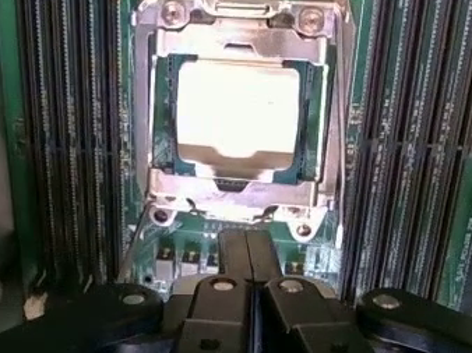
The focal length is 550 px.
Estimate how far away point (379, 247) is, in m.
0.208
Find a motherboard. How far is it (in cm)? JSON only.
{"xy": [317, 17], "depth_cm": 18.2}
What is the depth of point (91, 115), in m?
0.209
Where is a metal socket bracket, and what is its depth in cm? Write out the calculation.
Pixel: (249, 29)
Edge pixels: (132, 96), (347, 105)
Apparent size = √((347 - 132)² + (105 - 96)²) = 215 px
Real size ≈ 7.8 cm
Distance = focal length · real size / apparent size = 550 · 7.8 / 215 = 20.0 cm
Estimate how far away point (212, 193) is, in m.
0.207
